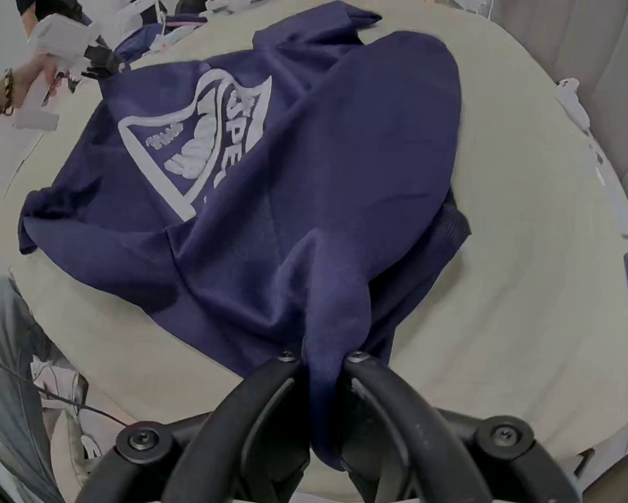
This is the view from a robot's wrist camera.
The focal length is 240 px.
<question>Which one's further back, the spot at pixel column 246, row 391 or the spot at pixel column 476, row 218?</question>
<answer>the spot at pixel column 476, row 218</answer>
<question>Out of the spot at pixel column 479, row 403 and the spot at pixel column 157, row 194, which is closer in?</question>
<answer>the spot at pixel column 479, row 403</answer>
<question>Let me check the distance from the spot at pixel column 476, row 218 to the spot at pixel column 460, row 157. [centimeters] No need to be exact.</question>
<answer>6 centimetres</answer>
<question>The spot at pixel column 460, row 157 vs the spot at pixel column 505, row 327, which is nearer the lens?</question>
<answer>the spot at pixel column 505, row 327</answer>
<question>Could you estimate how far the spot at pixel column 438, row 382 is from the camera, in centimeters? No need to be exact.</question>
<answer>13 centimetres</answer>
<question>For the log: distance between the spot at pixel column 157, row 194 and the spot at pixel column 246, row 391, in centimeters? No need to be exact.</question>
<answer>20 centimetres</answer>
